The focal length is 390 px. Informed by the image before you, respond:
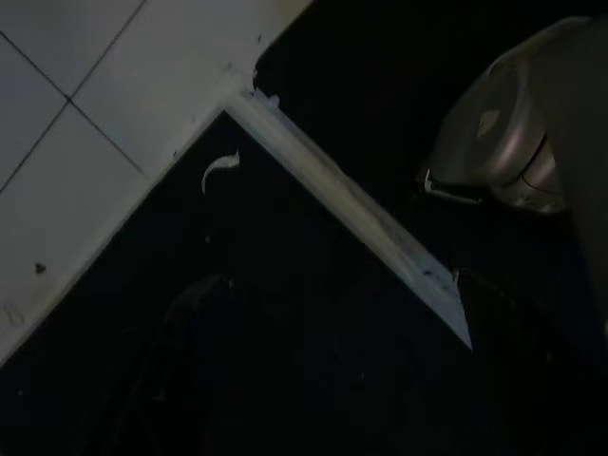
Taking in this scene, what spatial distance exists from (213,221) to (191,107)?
0.601 ft

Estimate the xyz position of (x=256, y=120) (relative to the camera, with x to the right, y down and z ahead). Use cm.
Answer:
(-7.9, -16.4, 59.6)

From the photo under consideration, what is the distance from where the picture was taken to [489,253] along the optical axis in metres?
0.60

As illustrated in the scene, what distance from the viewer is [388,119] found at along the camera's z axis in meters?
0.57

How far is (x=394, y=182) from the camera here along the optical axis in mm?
593

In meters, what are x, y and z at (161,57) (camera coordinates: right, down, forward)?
(-0.228, -0.263, 0.599)

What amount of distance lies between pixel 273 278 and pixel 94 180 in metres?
0.34

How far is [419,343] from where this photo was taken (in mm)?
638

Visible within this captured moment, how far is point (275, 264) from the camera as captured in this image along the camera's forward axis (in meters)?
0.64

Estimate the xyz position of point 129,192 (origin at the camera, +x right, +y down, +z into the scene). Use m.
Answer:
(-0.297, -0.057, 0.644)

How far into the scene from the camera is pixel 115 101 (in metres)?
0.62

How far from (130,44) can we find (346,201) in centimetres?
41.8

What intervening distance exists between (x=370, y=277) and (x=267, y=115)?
30.3 centimetres

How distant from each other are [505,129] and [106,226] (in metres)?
0.63

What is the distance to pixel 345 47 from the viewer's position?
0.56 metres

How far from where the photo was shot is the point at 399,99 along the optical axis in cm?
56.8

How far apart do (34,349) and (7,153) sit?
356 mm

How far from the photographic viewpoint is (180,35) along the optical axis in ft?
1.93
